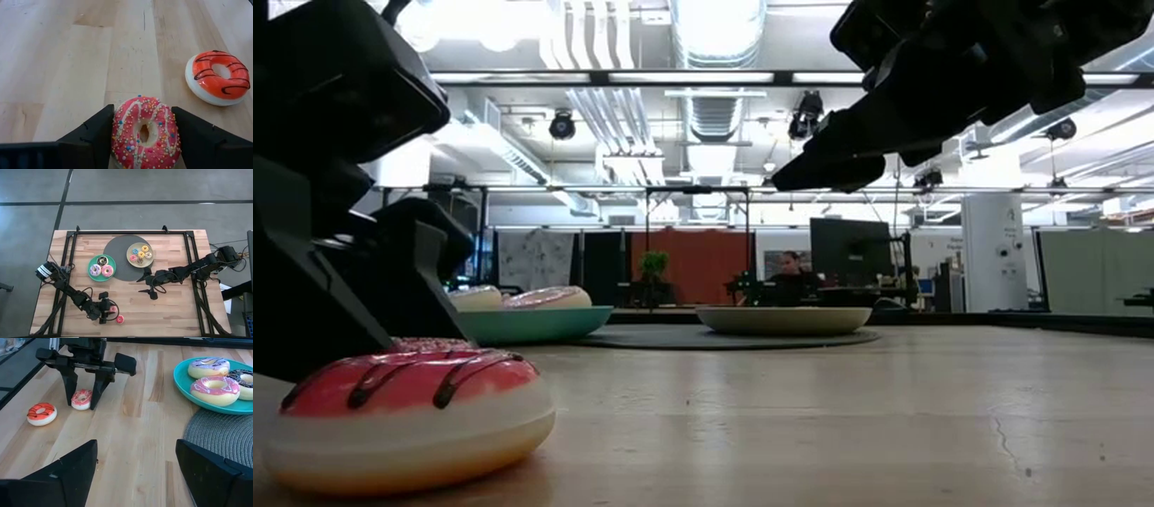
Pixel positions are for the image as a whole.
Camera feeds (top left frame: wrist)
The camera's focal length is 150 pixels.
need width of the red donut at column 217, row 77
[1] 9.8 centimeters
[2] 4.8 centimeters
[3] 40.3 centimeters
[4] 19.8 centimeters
2
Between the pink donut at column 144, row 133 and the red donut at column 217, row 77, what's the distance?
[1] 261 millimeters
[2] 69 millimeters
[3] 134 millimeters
2
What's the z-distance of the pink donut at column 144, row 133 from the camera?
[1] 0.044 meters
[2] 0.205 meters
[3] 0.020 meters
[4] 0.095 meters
4
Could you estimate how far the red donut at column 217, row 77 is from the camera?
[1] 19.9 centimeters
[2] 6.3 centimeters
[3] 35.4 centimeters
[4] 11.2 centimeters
4
